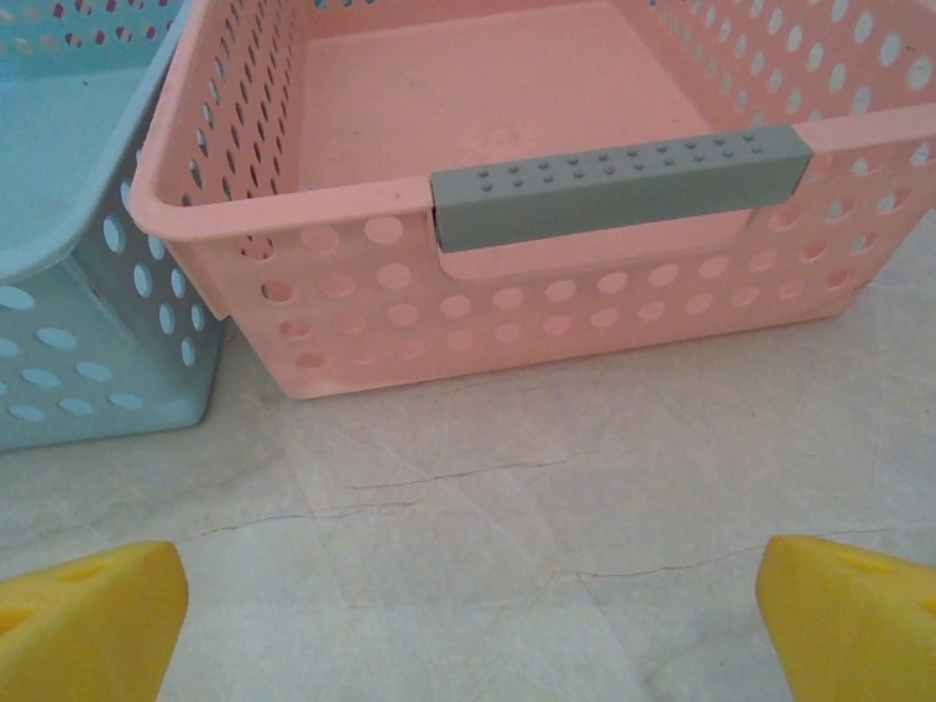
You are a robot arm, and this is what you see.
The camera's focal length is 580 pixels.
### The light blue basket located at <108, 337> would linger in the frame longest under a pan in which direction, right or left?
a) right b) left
b

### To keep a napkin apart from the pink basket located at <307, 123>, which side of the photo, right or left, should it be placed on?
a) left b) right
b

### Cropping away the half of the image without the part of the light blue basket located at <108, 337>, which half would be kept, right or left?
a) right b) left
b

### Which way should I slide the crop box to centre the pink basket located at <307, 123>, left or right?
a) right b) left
b

